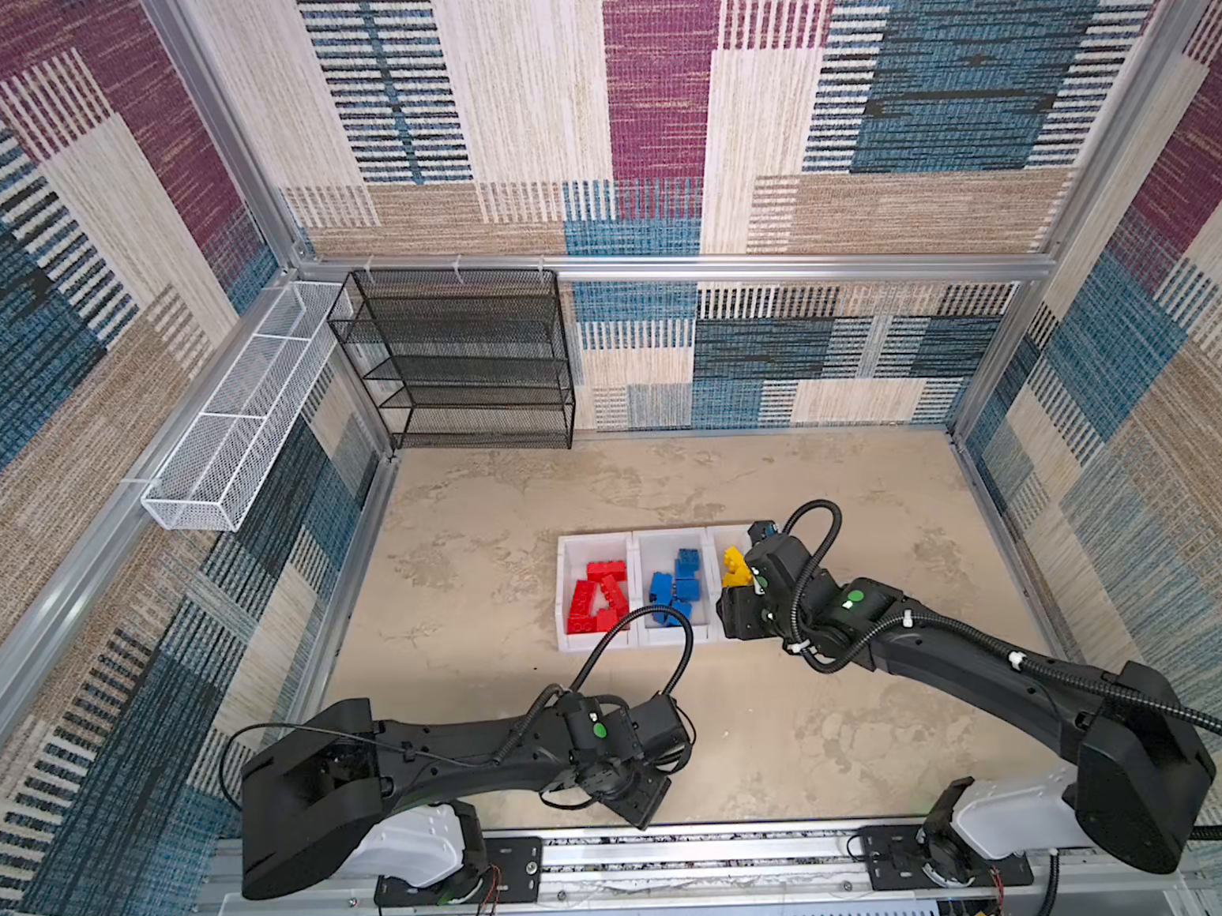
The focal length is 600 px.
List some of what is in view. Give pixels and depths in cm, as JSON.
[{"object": "red long brick tall", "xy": [580, 620], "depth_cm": 94.2}, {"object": "red wide brick", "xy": [597, 571], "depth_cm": 99.4}, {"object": "yellow brick", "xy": [736, 568], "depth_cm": 98.3}, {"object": "blue brick", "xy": [660, 594], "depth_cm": 95.0}, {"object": "blue long brick", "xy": [687, 587], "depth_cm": 99.5}, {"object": "aluminium base rail", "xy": [608, 887], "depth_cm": 73.9}]
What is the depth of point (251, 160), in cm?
81.8
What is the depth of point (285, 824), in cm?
43.3
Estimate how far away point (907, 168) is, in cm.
86.3
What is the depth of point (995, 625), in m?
1.03
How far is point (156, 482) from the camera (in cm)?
64.5
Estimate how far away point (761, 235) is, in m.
0.94
